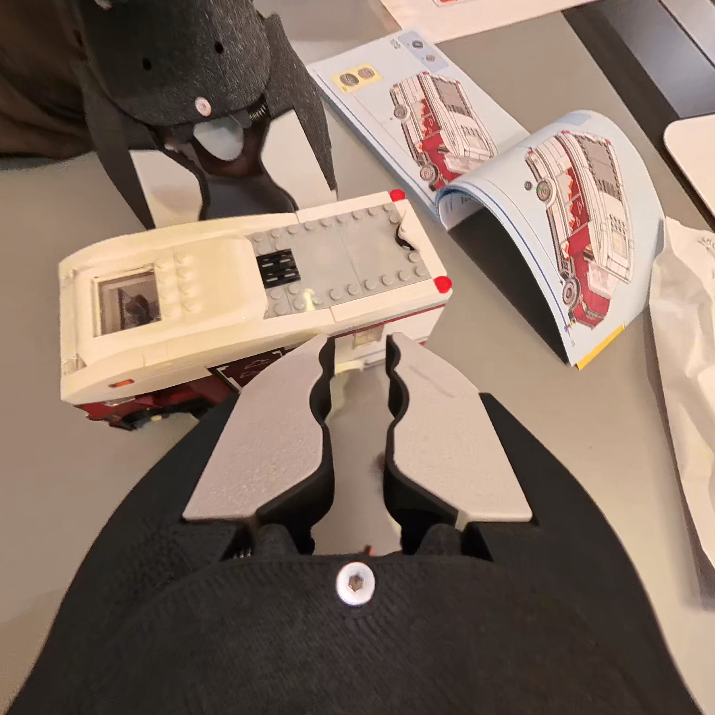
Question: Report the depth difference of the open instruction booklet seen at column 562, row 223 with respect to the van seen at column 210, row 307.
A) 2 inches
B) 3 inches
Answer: B

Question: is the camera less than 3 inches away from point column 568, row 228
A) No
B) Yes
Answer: A

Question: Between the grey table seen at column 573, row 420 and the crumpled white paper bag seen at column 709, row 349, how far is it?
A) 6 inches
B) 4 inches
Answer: B

